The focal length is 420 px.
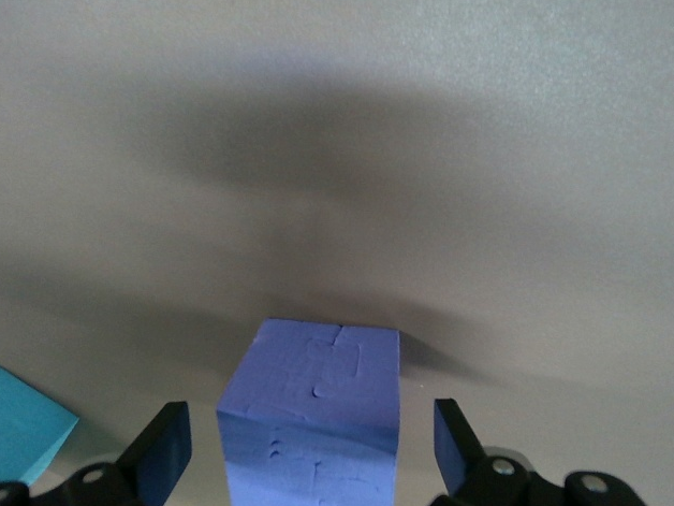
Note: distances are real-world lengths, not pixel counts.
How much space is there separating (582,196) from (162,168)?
16.3cm

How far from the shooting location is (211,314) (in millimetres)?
194

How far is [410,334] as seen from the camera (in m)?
0.181

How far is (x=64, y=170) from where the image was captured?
0.586 feet

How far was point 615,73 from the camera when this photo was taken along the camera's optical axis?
13.4 cm

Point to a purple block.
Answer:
[317, 414]

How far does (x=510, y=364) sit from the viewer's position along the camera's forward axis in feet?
0.588

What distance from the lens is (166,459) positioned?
0.425 feet

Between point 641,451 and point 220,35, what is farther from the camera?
point 641,451

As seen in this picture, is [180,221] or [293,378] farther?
[180,221]

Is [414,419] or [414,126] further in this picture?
[414,419]

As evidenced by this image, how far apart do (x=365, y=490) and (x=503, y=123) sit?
0.136m

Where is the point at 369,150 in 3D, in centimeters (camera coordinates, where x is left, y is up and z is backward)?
(-1.2, 3.8, -15.5)

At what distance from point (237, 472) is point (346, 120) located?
133 millimetres

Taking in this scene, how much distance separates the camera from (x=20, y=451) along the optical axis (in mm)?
211

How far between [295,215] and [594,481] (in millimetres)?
127

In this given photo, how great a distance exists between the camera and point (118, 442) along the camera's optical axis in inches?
9.38

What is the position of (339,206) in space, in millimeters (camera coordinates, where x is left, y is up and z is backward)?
(-1, 18, -165)
